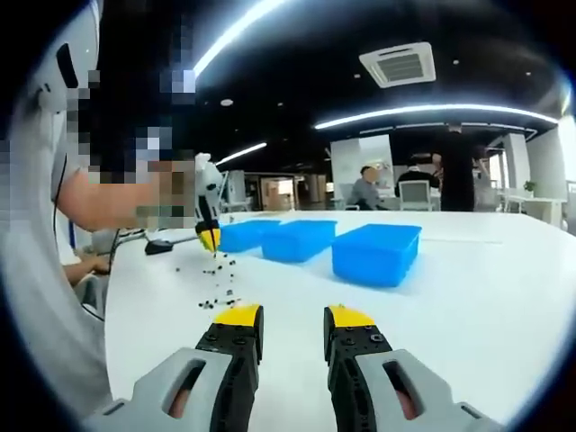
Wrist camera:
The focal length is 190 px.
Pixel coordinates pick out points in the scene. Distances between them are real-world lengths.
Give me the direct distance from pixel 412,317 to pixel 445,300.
The distance is about 2 inches.

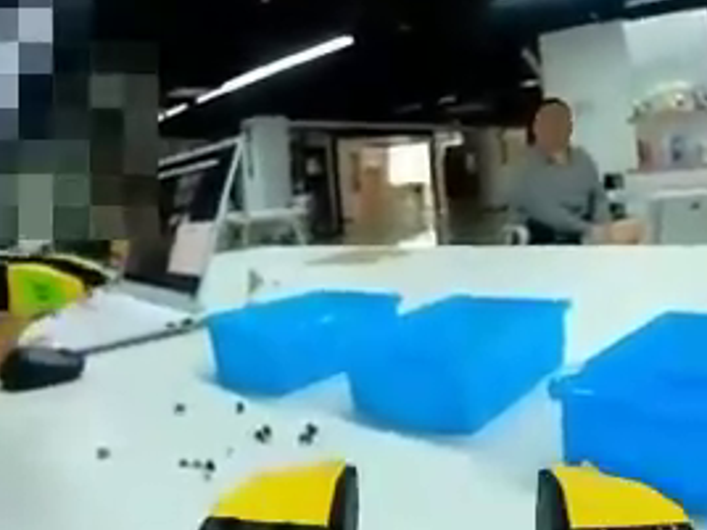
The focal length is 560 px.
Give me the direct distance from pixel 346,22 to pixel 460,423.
The distance is about 182 inches.

